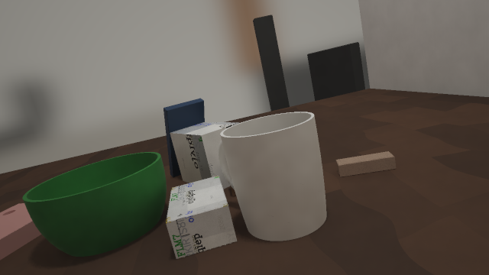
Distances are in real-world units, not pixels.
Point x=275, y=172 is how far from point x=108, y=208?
about 155 millimeters
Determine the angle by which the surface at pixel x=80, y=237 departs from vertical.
about 17 degrees
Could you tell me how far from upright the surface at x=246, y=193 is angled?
about 2 degrees
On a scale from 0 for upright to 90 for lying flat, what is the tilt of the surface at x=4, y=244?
about 0 degrees
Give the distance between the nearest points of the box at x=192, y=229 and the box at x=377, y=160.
about 130 millimeters
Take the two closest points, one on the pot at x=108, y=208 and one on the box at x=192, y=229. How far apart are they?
about 9 millimeters
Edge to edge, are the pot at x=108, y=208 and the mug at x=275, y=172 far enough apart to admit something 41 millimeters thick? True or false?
true
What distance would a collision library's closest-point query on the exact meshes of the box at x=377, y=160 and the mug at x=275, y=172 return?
about 60 millimeters
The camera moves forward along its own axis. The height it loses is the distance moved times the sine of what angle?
about 12 degrees
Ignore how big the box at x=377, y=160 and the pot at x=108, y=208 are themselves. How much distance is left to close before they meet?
about 191 millimeters
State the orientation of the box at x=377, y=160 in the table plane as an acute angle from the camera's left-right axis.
about 8 degrees
